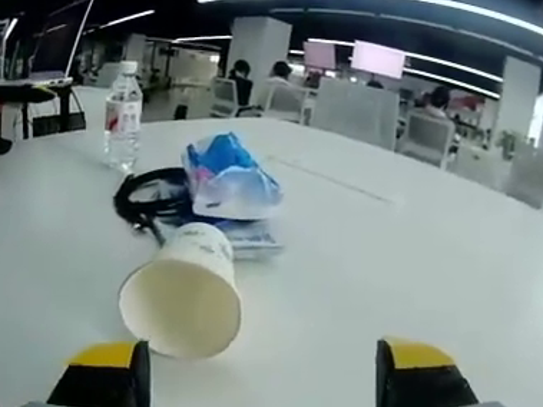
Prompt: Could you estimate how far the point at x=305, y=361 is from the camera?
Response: approximately 190 mm

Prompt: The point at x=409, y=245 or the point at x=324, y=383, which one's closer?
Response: the point at x=324, y=383

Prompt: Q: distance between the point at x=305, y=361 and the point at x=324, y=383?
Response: approximately 22 mm

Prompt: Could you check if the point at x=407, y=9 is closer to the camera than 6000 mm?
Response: yes

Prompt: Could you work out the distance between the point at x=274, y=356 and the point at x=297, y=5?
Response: approximately 5648 mm

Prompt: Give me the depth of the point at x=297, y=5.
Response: approximately 4514 mm

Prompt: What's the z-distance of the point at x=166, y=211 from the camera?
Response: approximately 327 mm

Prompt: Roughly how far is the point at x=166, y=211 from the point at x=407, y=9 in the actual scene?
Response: approximately 5059 mm

